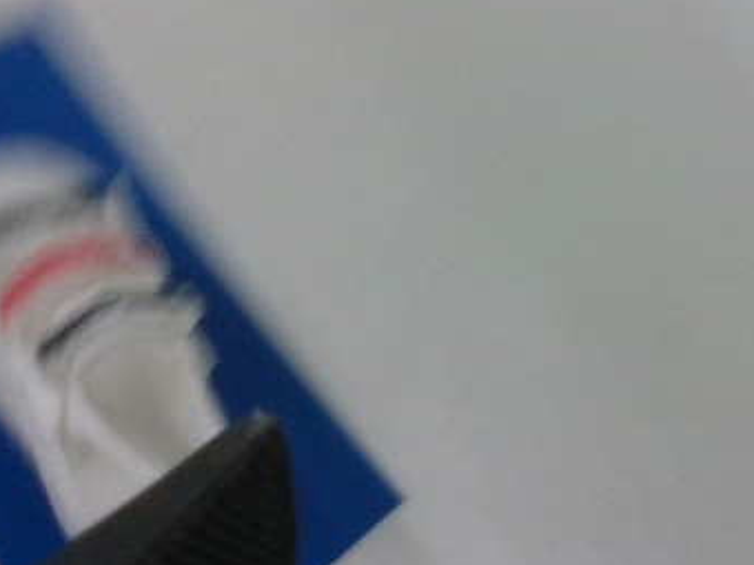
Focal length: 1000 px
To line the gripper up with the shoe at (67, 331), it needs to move 0.146 m left.
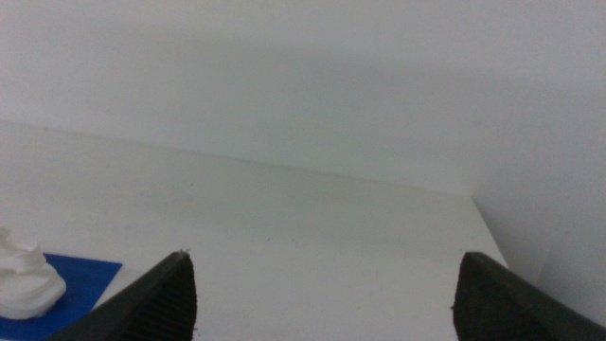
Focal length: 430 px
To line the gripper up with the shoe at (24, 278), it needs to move 0.221 m left.
